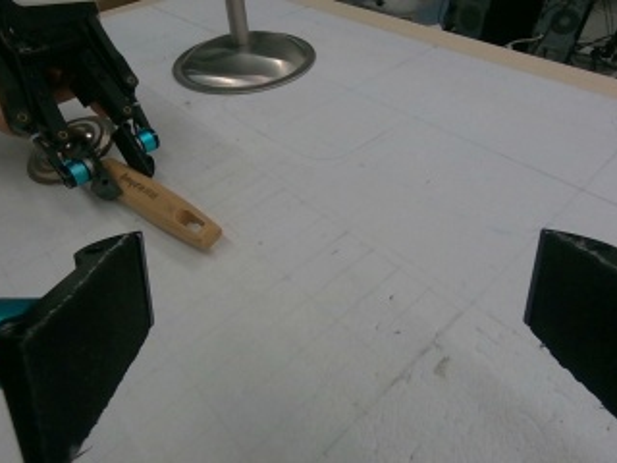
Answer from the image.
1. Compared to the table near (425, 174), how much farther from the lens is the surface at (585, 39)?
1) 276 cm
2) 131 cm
2
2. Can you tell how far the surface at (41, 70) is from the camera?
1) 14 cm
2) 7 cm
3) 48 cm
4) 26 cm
4
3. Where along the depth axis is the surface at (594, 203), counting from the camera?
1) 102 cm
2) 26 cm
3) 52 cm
2
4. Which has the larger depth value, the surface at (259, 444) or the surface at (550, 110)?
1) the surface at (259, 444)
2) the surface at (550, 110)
2
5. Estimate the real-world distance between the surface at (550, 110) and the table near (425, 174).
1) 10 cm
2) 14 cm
2
